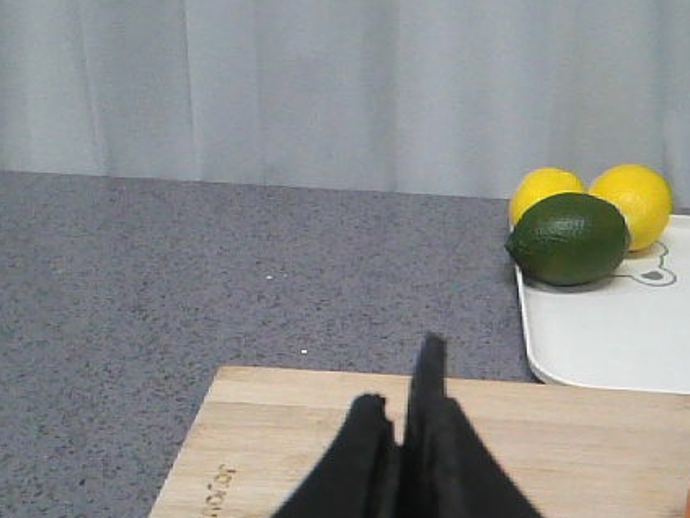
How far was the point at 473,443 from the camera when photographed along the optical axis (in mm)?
100

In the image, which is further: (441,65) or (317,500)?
(441,65)

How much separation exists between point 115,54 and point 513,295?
0.405 m

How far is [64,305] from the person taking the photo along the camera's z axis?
0.556 meters

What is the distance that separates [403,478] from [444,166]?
0.629m

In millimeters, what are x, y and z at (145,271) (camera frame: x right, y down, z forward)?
(-145, 9, 602)

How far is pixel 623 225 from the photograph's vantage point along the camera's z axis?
0.552 m

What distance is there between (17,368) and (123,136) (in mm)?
316

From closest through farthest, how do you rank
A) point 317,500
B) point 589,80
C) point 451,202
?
1. point 317,500
2. point 589,80
3. point 451,202

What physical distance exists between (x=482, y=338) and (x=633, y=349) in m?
0.097

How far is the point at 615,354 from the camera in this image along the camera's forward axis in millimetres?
492

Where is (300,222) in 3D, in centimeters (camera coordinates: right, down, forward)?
(-3.7, -3.1, 68.1)

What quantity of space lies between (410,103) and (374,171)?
2.87 inches

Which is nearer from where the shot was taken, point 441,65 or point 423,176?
point 441,65

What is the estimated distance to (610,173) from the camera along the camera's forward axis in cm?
62.3

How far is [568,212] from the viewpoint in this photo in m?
0.544

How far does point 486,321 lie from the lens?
53.1 cm

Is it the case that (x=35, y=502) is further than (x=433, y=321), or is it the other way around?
(x=433, y=321)

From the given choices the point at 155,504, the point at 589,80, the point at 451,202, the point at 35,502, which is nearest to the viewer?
the point at 155,504

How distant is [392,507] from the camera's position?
10.8cm

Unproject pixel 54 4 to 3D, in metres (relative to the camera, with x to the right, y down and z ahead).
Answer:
(-0.242, -0.214, 0.703)

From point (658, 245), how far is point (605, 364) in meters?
0.197

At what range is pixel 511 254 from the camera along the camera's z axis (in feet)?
1.872
